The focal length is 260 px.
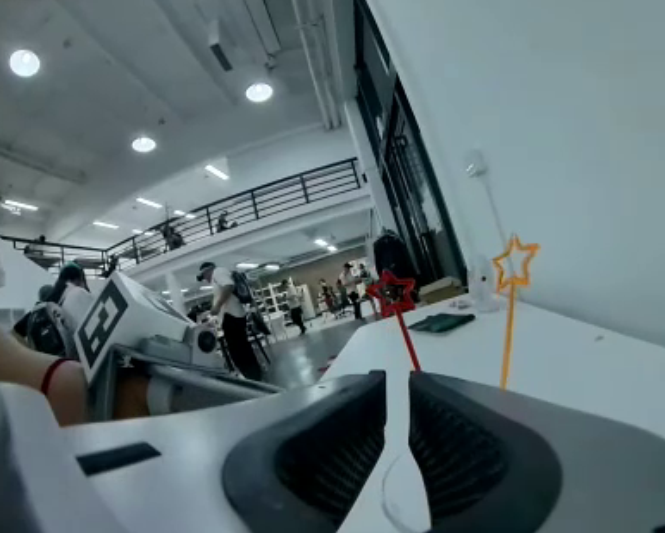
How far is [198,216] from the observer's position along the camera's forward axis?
5.622 metres

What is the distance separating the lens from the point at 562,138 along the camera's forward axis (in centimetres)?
37.9

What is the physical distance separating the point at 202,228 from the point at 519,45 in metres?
6.348

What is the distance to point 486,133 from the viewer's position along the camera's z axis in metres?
0.668

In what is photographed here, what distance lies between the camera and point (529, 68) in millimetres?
383

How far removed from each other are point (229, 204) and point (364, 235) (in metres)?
3.053

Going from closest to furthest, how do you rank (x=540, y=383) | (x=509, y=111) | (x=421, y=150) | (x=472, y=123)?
1. (x=540, y=383)
2. (x=509, y=111)
3. (x=472, y=123)
4. (x=421, y=150)

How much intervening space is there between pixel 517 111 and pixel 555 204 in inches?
10.58

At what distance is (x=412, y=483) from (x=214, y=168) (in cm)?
644.6

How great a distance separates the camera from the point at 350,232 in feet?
18.852

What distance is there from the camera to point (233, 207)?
5624mm

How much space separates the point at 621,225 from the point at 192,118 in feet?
23.249

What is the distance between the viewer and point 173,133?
5.348m

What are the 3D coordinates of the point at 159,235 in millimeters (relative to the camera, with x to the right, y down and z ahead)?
(-4103, -655, 5816)

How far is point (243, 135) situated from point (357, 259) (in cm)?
378.2

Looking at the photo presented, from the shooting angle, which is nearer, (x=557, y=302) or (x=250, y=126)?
(x=557, y=302)

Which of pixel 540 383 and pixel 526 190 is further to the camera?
pixel 526 190

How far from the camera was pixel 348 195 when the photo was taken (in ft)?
16.864

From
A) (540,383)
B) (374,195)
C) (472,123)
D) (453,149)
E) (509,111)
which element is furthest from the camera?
(374,195)

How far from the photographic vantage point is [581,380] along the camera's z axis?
0.768 ft

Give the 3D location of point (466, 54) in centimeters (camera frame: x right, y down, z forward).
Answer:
(39.2, -68.0, 59.5)

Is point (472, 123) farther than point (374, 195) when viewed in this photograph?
No

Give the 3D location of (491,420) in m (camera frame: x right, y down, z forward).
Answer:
(0.044, 0.047, 0.061)
